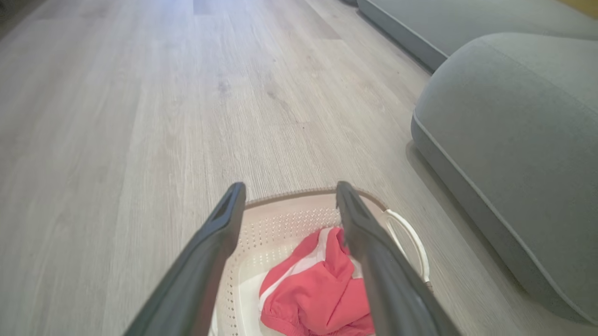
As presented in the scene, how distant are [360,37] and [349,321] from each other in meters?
1.366

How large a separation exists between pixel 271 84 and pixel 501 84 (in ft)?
2.222

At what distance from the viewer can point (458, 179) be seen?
0.537 meters

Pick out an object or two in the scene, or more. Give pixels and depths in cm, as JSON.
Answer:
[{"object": "seat", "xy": [514, 117], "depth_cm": 40.7}, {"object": "red garment", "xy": [318, 294], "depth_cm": 34.7}, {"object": "basket", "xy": [280, 224], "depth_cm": 43.0}]

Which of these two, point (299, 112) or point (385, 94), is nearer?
point (299, 112)

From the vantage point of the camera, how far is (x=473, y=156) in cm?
48.8

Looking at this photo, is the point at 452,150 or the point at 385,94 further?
the point at 385,94

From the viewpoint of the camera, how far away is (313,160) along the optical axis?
65.1cm

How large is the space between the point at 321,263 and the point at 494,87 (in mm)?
477

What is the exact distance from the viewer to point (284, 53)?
1.041m

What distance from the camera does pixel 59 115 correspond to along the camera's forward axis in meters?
0.636

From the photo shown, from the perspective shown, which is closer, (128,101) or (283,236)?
(283,236)

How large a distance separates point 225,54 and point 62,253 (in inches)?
33.55

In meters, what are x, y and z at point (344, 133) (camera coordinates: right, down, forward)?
(0.153, -0.092, 0.741)

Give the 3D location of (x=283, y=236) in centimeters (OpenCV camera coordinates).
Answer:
(-2.7, 15.2, 45.9)

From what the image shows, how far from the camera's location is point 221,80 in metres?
0.842

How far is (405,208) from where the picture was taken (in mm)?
584

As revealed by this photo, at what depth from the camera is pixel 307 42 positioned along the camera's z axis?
1152mm
